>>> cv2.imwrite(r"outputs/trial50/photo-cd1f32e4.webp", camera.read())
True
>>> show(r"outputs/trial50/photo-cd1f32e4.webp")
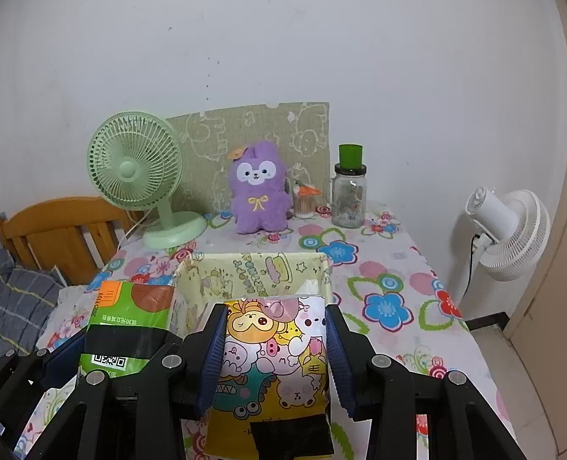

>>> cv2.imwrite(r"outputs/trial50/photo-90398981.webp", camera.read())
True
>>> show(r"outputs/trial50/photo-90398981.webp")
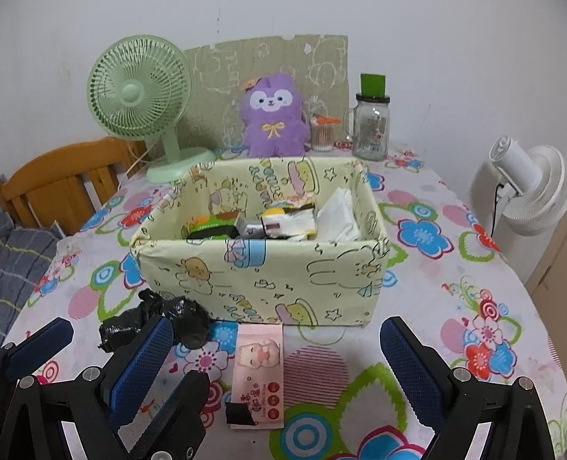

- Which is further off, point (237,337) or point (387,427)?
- Point (237,337)
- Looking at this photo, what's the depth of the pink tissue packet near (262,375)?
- About 181 mm
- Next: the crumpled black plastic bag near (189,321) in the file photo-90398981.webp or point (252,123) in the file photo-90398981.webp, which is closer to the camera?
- The crumpled black plastic bag near (189,321) in the file photo-90398981.webp
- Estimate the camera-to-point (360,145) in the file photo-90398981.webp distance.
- About 522 mm
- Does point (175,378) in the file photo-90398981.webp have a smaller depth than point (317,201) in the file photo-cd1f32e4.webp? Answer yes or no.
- Yes
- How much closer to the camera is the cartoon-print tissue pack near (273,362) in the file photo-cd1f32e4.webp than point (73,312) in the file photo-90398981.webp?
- 145 mm
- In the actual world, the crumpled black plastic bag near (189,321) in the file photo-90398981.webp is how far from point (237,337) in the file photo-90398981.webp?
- About 47 mm
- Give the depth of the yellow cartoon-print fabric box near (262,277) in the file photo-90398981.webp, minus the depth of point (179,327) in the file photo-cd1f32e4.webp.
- 57 mm
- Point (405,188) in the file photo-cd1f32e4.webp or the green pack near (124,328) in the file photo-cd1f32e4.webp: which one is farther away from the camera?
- Point (405,188) in the file photo-cd1f32e4.webp
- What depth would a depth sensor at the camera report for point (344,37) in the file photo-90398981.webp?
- About 492 mm
